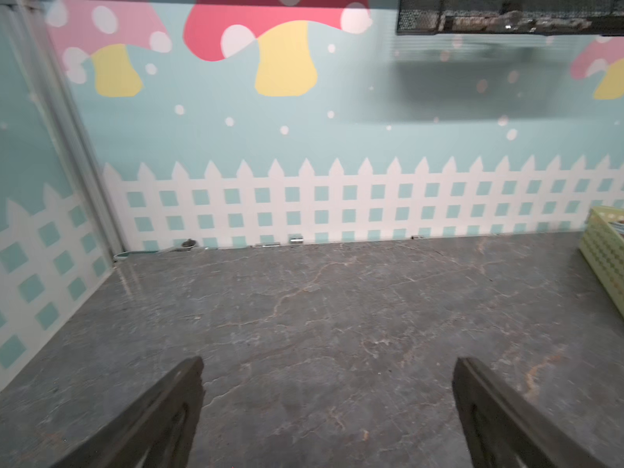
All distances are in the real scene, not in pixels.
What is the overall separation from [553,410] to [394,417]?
6.59 inches

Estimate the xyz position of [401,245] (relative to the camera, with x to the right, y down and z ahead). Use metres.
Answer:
(0.187, 0.022, 0.532)

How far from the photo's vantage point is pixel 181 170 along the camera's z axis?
0.505 metres

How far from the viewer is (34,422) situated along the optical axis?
0.913ft

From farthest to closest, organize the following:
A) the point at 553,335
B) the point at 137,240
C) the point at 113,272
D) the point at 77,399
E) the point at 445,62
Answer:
1. the point at 137,240
2. the point at 113,272
3. the point at 445,62
4. the point at 553,335
5. the point at 77,399

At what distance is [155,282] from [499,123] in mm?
695

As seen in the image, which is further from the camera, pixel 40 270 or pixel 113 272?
pixel 113 272

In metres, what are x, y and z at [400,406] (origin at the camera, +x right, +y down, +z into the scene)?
(0.094, 0.169, 0.275)

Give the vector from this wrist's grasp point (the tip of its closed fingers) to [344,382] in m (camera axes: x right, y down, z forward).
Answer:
(0.033, 0.108, 0.202)

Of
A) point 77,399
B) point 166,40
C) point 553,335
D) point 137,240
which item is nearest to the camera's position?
point 77,399

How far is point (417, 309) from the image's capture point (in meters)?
0.383

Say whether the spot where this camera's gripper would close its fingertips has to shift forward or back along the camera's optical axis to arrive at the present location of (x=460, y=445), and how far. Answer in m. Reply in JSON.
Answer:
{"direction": "forward", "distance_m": 0.147}

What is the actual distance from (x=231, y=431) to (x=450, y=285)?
0.362 meters

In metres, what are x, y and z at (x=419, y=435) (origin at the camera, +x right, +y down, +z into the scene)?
(0.104, 0.182, 0.252)

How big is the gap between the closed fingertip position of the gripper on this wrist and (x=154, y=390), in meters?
0.053

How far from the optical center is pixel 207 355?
33.3cm

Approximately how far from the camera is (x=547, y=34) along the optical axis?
0.285 m

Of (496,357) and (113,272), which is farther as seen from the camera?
(113,272)

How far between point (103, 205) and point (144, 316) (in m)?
0.244

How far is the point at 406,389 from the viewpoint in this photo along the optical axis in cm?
28.9

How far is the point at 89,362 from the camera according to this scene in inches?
13.06

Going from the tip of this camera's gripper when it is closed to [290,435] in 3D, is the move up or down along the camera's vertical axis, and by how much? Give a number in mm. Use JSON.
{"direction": "down", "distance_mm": 132}

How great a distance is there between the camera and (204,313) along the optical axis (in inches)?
15.43

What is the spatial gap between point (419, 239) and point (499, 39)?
1.188 ft

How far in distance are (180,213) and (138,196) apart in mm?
78

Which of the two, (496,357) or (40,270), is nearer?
(496,357)

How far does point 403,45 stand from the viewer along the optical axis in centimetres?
43.2
